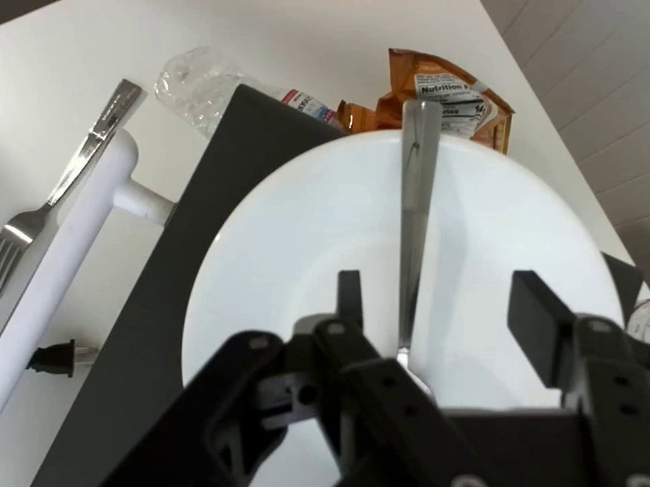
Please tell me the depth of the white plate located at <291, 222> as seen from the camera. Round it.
20 centimeters
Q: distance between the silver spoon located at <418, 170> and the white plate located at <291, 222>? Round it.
5 centimeters
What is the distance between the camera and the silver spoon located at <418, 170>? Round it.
19 centimeters
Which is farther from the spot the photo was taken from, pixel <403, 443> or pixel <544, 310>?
pixel <544, 310>
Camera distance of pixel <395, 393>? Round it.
9 centimeters
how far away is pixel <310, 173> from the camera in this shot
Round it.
19 centimeters
